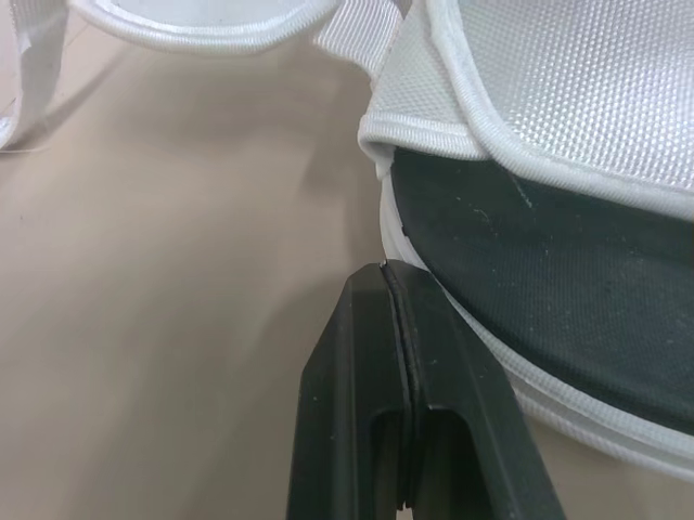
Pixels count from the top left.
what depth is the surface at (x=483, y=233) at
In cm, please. It's about 9.1 centimetres away.
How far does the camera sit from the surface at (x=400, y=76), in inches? It's 3.5 inches away.
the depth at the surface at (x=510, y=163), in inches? It's about 3.1 inches away.
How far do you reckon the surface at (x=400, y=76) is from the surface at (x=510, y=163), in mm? The distance is about 30 millimetres.
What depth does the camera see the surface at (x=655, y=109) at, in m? It's about 0.079 metres away.
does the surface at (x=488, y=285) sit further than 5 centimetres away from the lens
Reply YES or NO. YES
